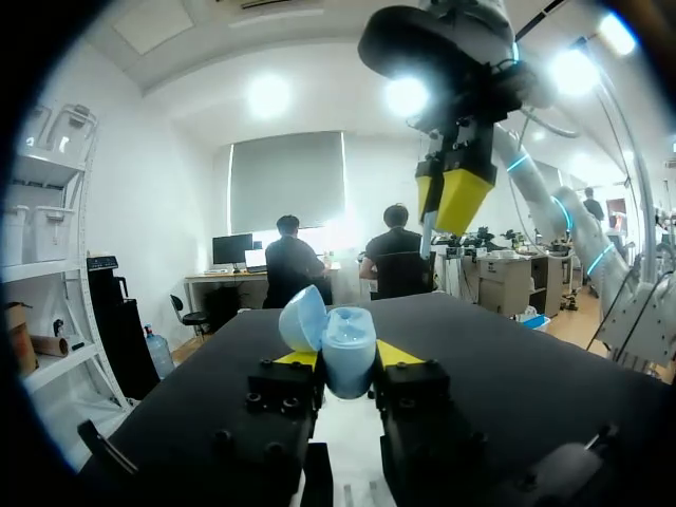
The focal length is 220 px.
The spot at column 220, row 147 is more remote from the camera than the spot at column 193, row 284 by 0.5 metres.
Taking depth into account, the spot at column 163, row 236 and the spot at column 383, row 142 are 2.9 metres apart.
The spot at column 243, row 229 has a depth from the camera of 2.6 metres.
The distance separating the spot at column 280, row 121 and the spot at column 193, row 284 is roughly 2.2 metres.
